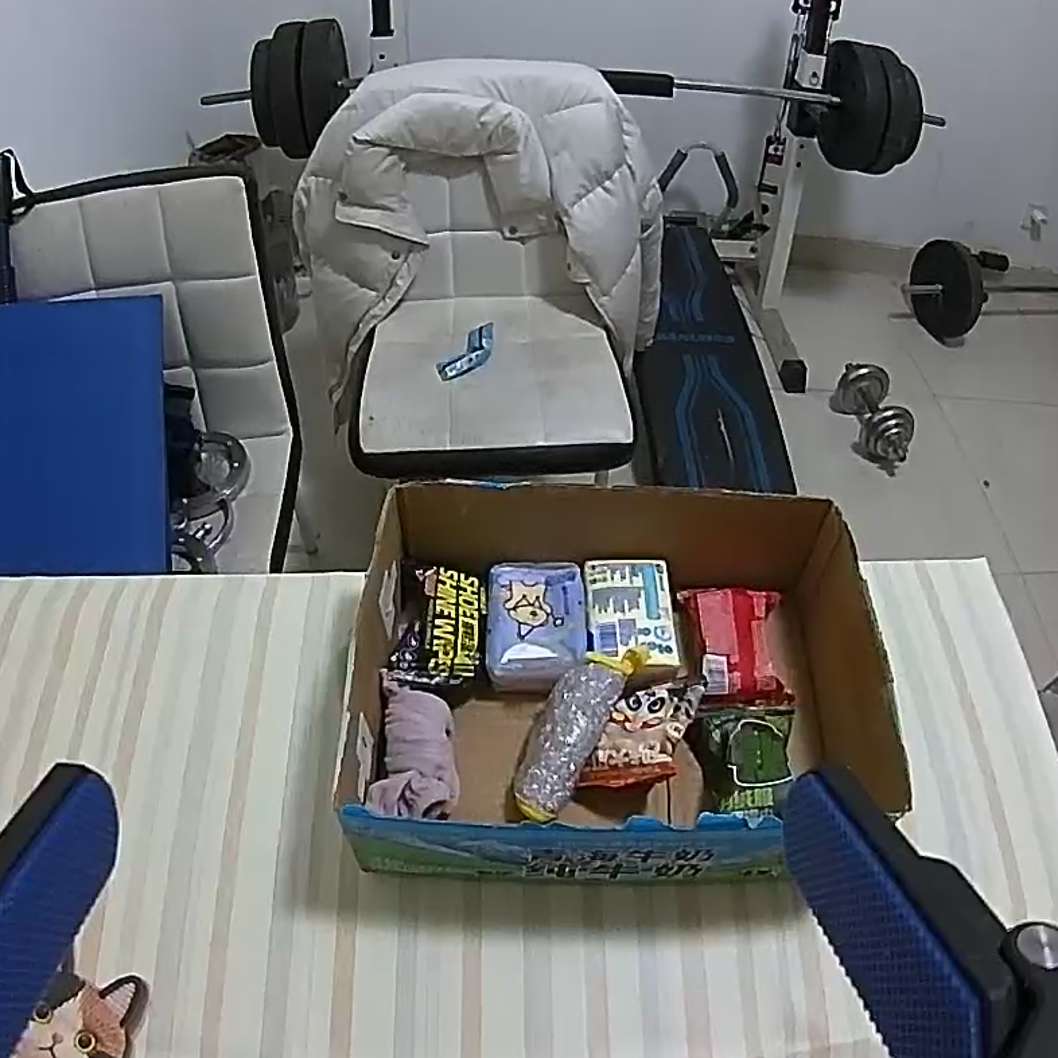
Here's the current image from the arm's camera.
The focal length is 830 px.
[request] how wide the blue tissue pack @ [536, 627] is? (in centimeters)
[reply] Somewhere near 7.3 centimeters.
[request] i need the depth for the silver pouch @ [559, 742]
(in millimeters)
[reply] I'd estimate 525 millimeters.
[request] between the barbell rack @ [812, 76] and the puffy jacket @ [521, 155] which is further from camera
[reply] The barbell rack is more distant.
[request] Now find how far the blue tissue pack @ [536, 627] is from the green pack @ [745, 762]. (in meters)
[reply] About 0.180 meters apart.
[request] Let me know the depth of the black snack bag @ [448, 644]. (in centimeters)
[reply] It's about 58.2 centimeters away.
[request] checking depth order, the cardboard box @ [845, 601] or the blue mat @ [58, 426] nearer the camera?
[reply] The cardboard box, I think.
